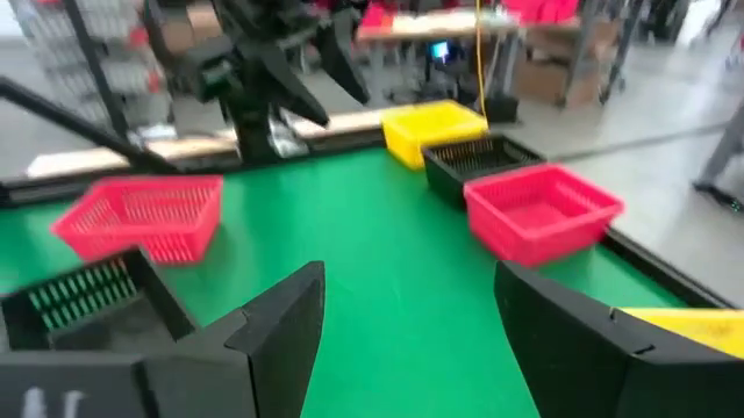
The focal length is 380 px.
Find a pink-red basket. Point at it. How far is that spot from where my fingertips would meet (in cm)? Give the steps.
Where the fingertips would meet: pixel (410, 275), depth ≈ 10.9 cm
Pink-red basket: pixel (541, 214), depth ≈ 49.4 cm
Forward = object depth - fingertip depth = 49.4 - 10.9 = 38.5 cm
Right of the fingertips ≈ 20.9 cm
Down from the fingertips ≈ -1.4 cm
Total distance = √(forward² + right² + down²) = √(38.5² + 20.9² + (-1.4)²) = 43.8 cm
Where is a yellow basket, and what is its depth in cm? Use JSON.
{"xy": [712, 326], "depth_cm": 29.9}
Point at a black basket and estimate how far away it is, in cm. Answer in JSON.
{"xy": [105, 308], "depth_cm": 35.7}
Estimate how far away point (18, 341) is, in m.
0.279
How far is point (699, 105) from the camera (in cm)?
327.0
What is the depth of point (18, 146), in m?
2.394
